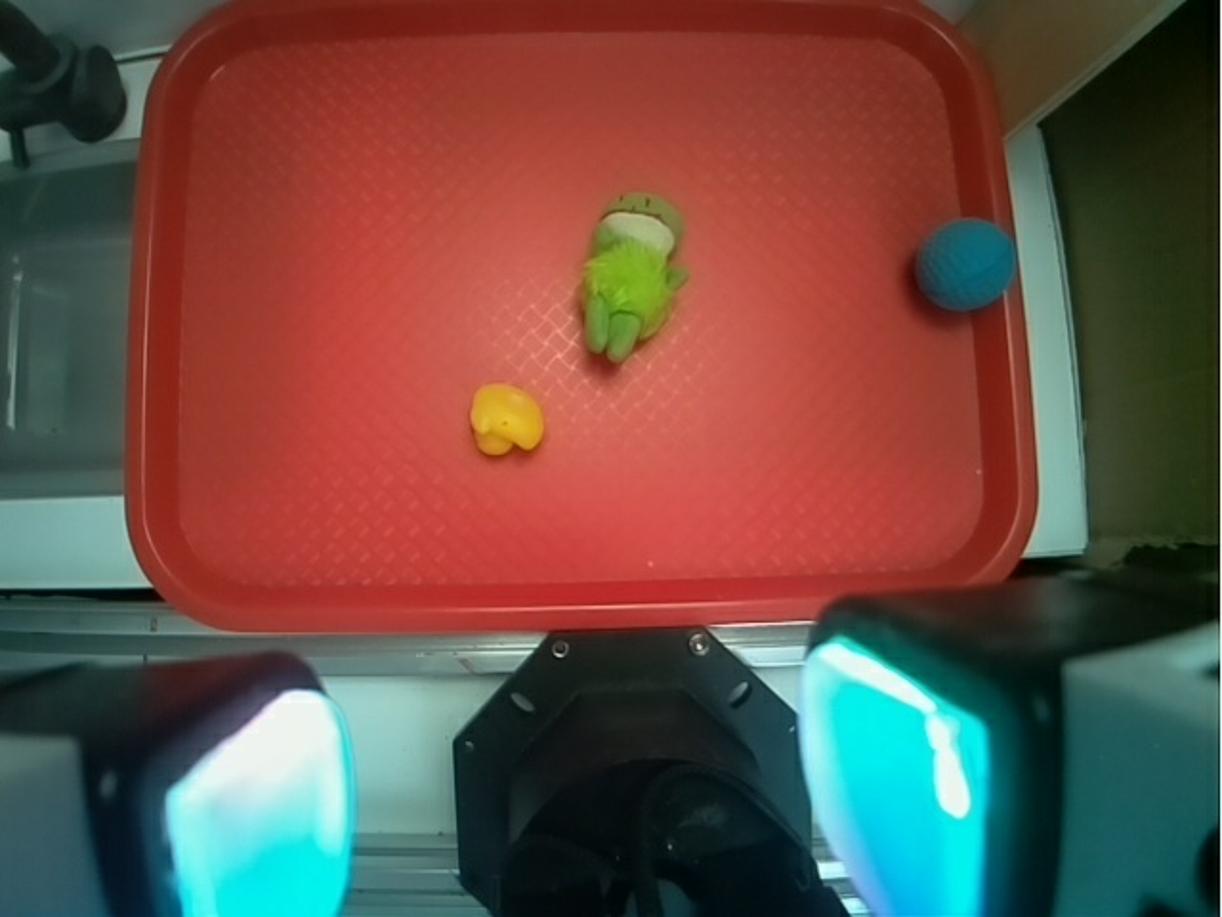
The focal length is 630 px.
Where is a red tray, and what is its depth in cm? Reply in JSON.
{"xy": [193, 554], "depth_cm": 27.7}
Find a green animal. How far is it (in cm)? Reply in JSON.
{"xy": [631, 277], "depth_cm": 25.5}
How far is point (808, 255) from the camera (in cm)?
29.3
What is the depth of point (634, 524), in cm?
28.4
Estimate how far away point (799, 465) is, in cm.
28.7
